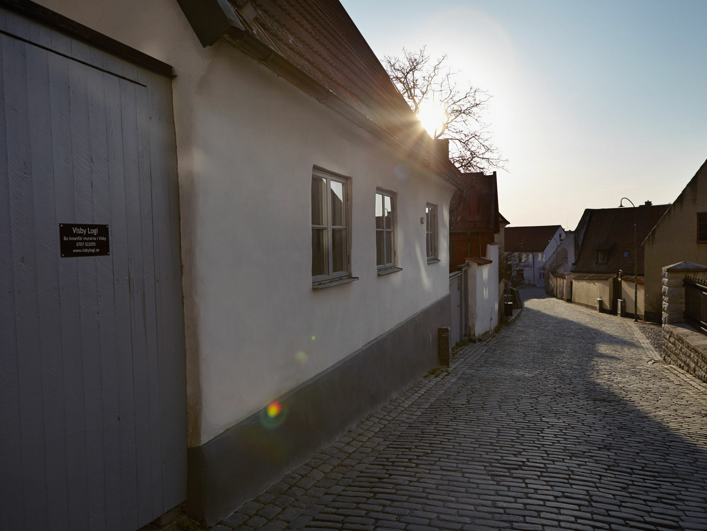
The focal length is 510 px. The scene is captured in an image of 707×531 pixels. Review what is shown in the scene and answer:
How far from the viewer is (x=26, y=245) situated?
2498 mm

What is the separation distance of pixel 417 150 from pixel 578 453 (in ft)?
16.6

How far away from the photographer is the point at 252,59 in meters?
4.01

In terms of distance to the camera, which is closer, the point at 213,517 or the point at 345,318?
the point at 213,517

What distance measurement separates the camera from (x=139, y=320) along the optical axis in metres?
3.14

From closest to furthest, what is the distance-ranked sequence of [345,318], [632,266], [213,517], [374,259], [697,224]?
[213,517] → [345,318] → [374,259] → [697,224] → [632,266]

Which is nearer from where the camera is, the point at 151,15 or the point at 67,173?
the point at 67,173

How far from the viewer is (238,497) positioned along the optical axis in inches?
149

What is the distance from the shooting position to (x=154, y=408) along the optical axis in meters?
3.24

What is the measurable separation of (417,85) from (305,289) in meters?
22.1

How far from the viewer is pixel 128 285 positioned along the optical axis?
3.07 meters

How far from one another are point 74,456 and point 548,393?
734cm

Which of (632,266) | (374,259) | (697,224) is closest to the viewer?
(374,259)

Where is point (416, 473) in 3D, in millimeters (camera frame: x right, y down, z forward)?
(568, 1869, 4619)

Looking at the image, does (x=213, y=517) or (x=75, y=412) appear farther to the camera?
(x=213, y=517)

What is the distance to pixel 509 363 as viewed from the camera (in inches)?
468

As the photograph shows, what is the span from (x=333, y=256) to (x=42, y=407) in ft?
12.5

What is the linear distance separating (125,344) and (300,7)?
595 cm

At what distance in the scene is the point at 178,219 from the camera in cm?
346

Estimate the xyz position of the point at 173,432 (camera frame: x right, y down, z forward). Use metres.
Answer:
(-1.19, 1.10, 3.40)

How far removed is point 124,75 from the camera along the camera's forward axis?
3.09 m

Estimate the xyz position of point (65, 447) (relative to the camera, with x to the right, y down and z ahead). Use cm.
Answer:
(-149, 94, 266)

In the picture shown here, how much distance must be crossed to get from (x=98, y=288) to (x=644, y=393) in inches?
343
